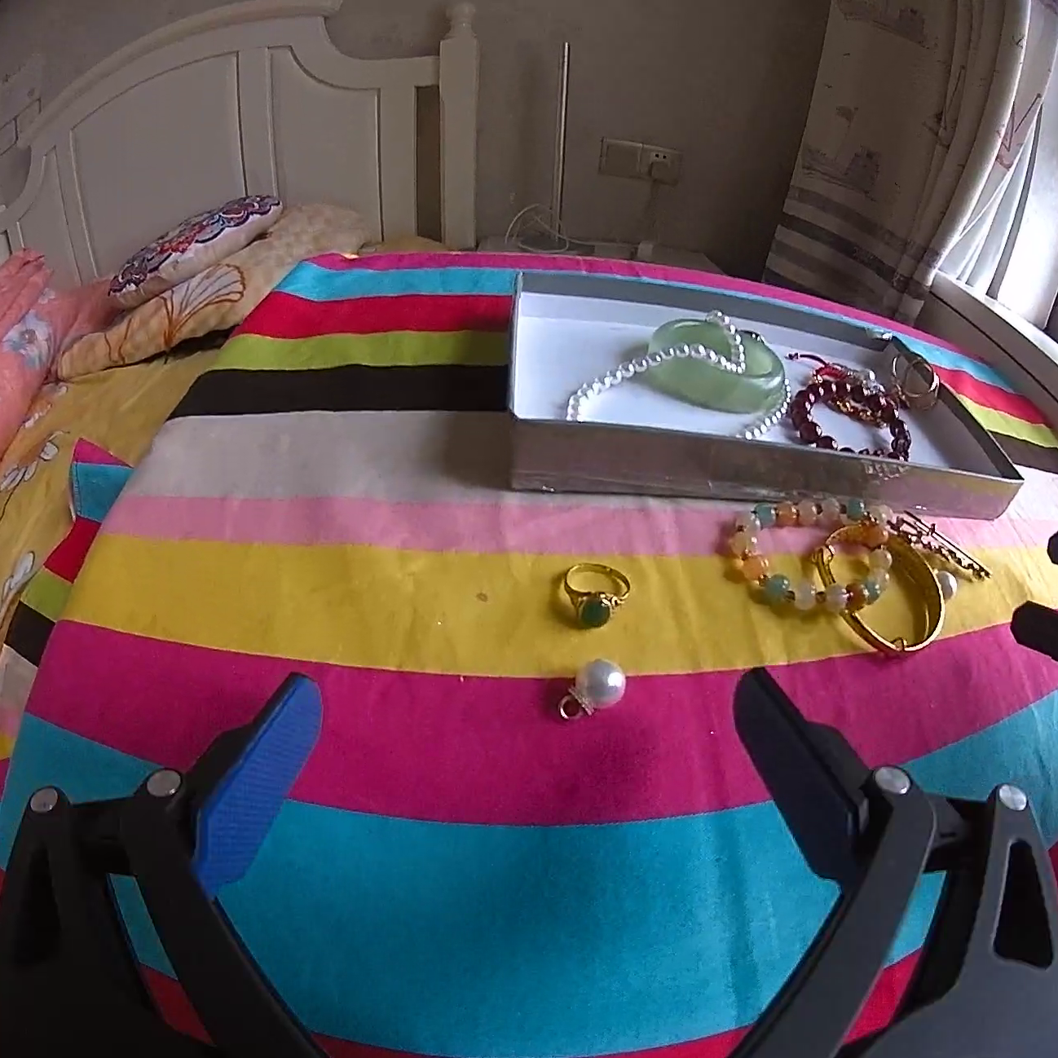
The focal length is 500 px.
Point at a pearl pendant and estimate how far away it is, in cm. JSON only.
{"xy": [600, 682], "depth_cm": 12.9}
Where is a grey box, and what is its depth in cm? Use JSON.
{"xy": [572, 325], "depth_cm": 29.0}
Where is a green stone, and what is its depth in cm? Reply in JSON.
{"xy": [595, 612], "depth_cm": 14.9}
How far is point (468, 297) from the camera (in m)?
0.326
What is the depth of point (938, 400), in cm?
25.0
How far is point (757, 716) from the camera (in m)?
0.095
